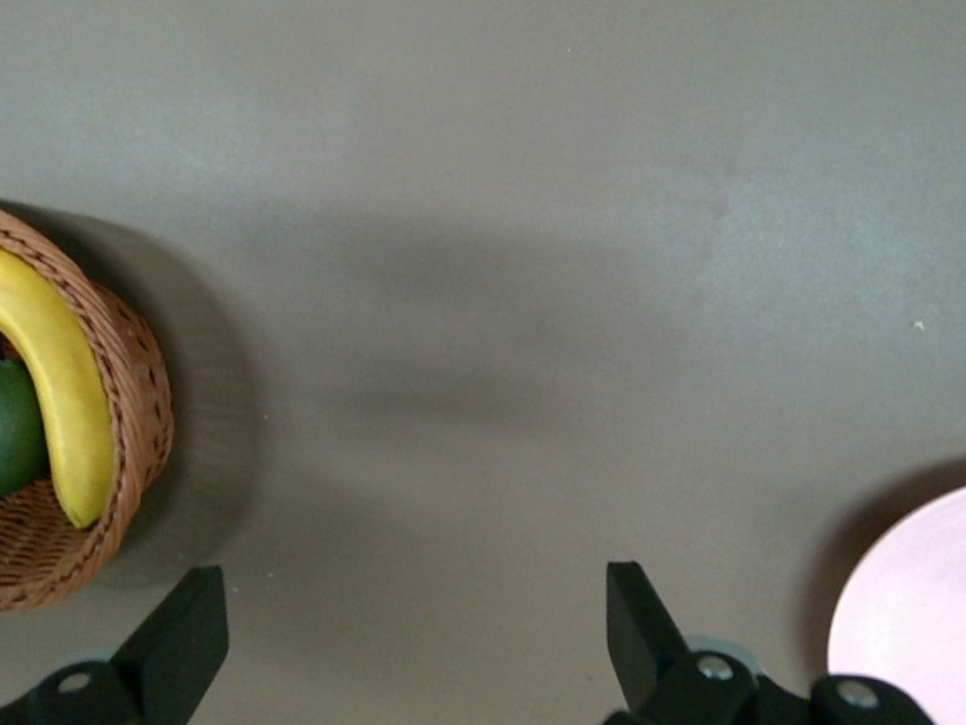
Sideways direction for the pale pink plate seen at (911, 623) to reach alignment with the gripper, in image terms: left.
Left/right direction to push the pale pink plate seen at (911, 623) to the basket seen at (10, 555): left.
